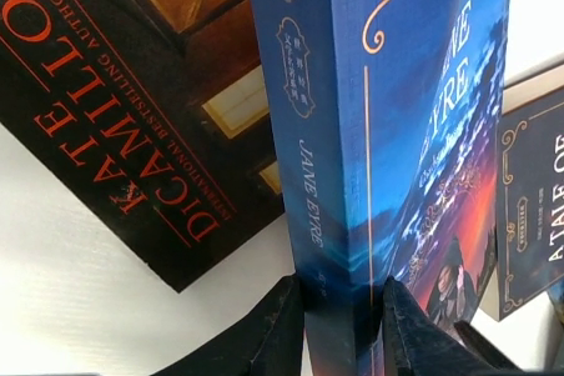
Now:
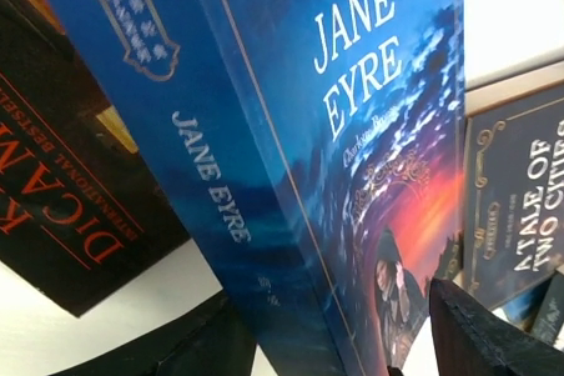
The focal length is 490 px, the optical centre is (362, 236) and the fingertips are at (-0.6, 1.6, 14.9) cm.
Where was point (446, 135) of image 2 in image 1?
[489, 139]
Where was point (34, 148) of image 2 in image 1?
[151, 135]
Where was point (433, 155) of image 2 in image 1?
[482, 160]
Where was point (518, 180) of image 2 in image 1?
[545, 174]
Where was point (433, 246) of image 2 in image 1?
[481, 245]
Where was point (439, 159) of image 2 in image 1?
[486, 162]
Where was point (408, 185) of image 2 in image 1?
[468, 192]
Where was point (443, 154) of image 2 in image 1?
[488, 157]
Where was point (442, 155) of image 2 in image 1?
[487, 159]
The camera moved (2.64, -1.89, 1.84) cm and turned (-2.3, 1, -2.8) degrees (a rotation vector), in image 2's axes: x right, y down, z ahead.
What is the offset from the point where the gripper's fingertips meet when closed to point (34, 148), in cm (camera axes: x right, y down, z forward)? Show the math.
In image 1: (151, 135)
Lens distortion: small
Corrected for the turn = (151, 135) rotated by (2.3, -1, 2.8) degrees = (144, 103)
Parallax in x = 144 - 34 = 110 px
Pixels from centre = 144 - 362 = -218 px
Depth = (focal length * move right - pixels from centre * move ahead) / parallax = (490 * 2.64 - (-218) * 1.84) / 110 = (1293.6 - (-401.12)) / 110 = 1694.72 / 110 = 15.4 cm
Right of the camera ≈ -10.5 cm
Down from the camera ≈ -2.8 cm
Offset = (right, down, depth) - fingertips = (-10.5, -2.8, 15.4) - (-0.6, 1.6, 14.9) = (-9.9, -4.4, 0.5) cm
Between the fingers? no
